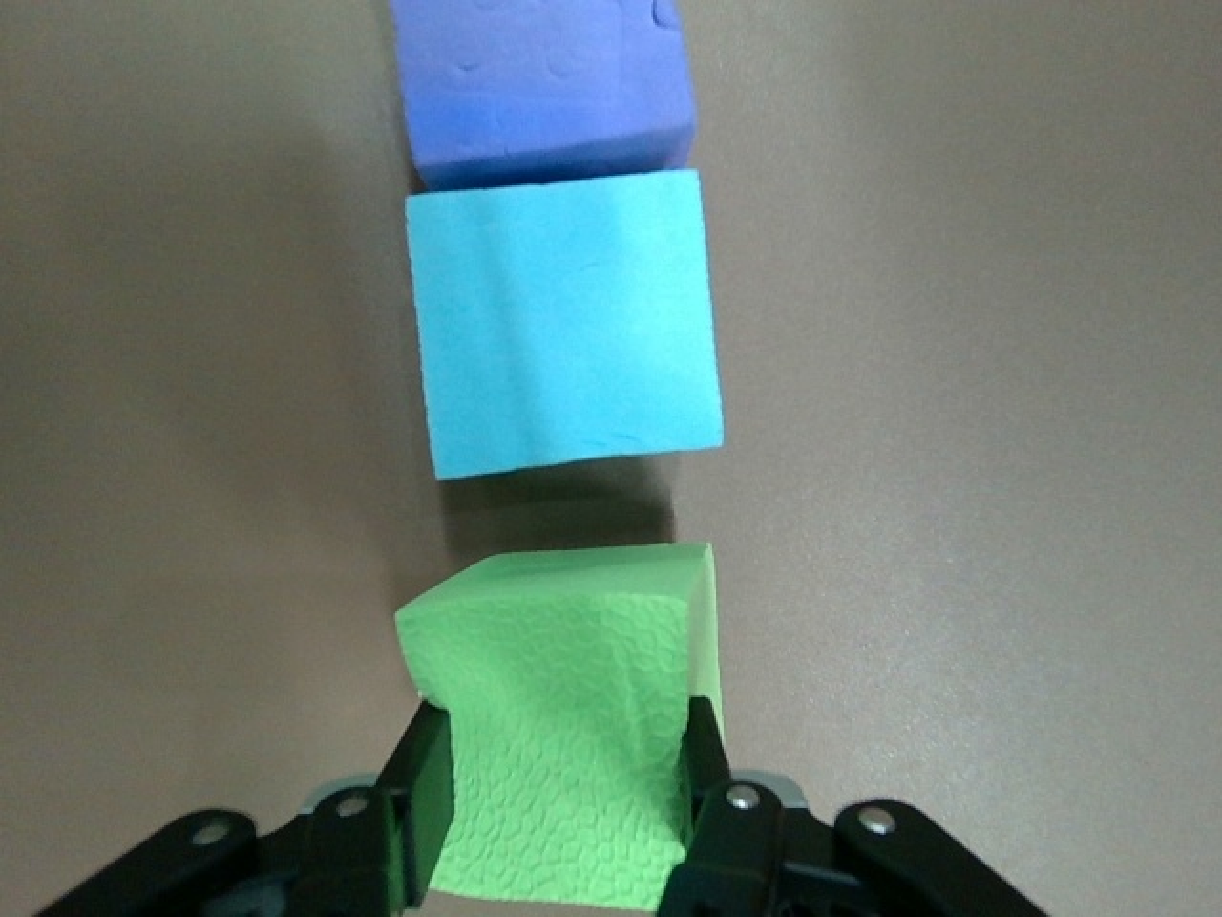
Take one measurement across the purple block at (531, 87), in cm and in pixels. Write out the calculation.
Physical size ≈ 5.9 cm
Edge pixels: (403, 95), (689, 79)
Size in pixels = √((689 - 403)² + (95 - 79)²) = 286 px
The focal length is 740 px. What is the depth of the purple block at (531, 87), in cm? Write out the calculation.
Depth = focal length · physical size / size in pixels = 740 · 5.9 / 286 = 15.3 cm
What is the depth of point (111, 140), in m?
0.217
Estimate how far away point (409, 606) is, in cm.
14.7
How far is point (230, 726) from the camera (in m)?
0.225
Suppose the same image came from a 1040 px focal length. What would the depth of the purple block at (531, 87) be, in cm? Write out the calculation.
Depth = focal length · physical size / size in pixels = 1040 · 5.9 / 286 = 21.5 cm
